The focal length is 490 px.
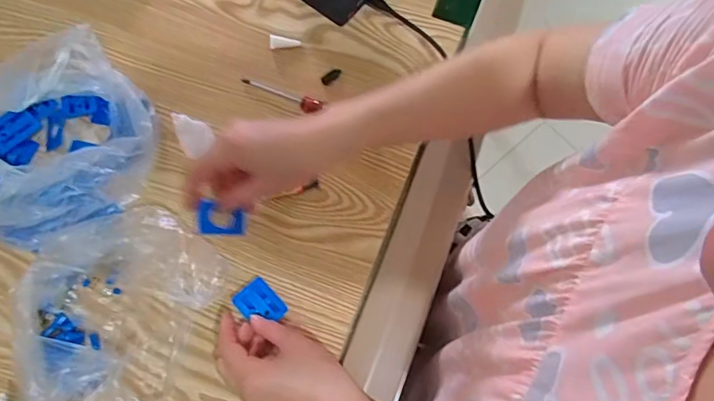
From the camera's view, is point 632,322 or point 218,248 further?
point 218,248

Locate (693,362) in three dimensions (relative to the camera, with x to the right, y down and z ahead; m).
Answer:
(0.154, 0.074, 0.219)

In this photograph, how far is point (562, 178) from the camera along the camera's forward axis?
1.294 ft

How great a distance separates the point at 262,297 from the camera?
46.4 cm

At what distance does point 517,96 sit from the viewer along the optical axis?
419 millimetres

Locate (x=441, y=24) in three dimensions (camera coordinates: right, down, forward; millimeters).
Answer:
(98, -204, 561)

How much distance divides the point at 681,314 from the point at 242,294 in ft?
1.16

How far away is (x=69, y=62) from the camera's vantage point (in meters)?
0.51

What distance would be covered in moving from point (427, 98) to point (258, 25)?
26.4cm

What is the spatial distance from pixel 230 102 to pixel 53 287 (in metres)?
0.25

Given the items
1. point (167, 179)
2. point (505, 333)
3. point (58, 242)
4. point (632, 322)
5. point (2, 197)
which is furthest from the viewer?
point (167, 179)

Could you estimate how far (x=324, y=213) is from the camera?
50.0 cm

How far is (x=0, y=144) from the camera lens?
517 millimetres

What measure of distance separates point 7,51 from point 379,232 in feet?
1.56

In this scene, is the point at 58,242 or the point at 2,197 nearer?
the point at 2,197

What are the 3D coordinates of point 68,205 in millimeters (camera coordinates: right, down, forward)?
(-268, 5, 461)

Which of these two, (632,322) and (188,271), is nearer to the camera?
(632,322)

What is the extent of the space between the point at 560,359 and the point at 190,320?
335mm

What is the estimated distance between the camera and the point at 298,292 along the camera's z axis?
0.48 metres

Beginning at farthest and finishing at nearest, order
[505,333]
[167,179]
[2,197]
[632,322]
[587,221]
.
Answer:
[167,179]
[2,197]
[505,333]
[587,221]
[632,322]

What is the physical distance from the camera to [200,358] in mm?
462

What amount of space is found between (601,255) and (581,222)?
0.100ft

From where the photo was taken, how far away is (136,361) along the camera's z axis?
0.46 metres
